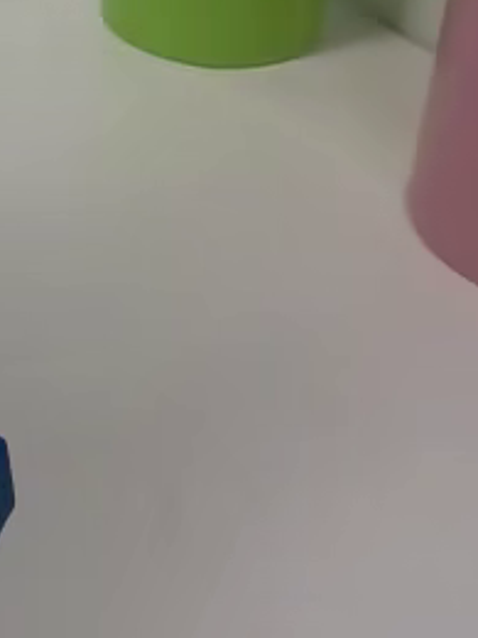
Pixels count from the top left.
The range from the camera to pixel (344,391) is 42.3 cm.
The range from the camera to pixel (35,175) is 51.0 cm.
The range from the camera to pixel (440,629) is 34.7 cm.
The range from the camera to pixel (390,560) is 36.5 cm.
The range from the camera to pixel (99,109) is 56.1 cm.
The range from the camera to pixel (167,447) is 39.4 cm.
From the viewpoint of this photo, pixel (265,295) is 46.1 cm away.
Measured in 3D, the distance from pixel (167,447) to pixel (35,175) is 18.7 cm.
